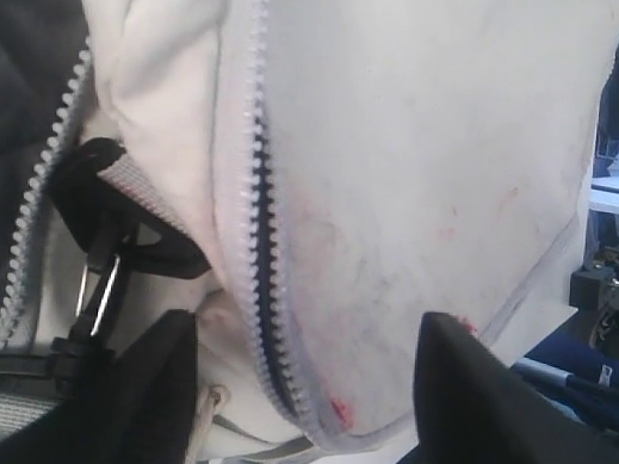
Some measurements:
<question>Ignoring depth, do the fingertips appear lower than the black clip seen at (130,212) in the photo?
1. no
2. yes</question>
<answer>2</answer>
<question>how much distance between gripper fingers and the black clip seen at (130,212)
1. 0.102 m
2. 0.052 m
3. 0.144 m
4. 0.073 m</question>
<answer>2</answer>
